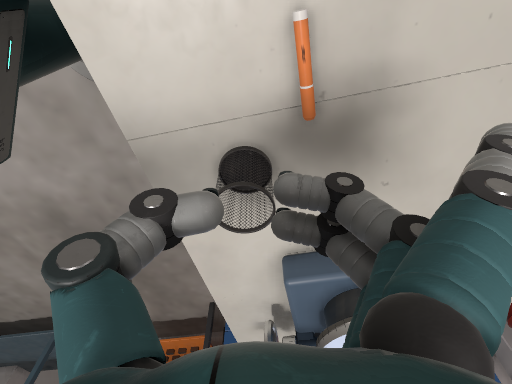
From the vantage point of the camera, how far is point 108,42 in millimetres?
313

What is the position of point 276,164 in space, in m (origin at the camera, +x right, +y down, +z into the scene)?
(0.031, -0.042, 0.414)

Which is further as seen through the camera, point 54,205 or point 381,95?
point 54,205

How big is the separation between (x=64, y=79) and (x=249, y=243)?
1.170 m

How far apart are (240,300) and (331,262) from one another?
0.860 feet

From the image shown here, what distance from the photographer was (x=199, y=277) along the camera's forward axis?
200.3 cm

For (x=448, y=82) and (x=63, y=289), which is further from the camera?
(x=448, y=82)

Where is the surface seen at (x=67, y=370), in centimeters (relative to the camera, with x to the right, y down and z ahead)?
(-4.6, 4.4, 6.6)

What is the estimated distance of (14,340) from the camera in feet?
6.986

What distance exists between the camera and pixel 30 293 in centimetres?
212.9

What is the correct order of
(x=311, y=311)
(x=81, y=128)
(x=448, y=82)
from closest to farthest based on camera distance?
(x=448, y=82) < (x=311, y=311) < (x=81, y=128)

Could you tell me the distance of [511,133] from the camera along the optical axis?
97 millimetres

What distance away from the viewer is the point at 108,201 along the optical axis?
1.559 metres

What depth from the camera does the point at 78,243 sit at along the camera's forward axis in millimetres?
95

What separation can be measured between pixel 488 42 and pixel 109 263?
1.431 feet

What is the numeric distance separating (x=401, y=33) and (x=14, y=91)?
1.923 ft

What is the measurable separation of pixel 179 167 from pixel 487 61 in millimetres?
424

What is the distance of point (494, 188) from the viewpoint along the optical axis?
6.8 cm

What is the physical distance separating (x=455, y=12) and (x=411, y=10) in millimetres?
49

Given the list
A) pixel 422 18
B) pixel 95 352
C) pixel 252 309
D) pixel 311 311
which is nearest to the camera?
pixel 95 352

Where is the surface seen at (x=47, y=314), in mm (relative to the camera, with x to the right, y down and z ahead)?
(-1791, 1052, 2323)

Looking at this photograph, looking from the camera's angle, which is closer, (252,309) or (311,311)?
(311,311)

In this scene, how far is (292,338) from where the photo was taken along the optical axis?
584 mm
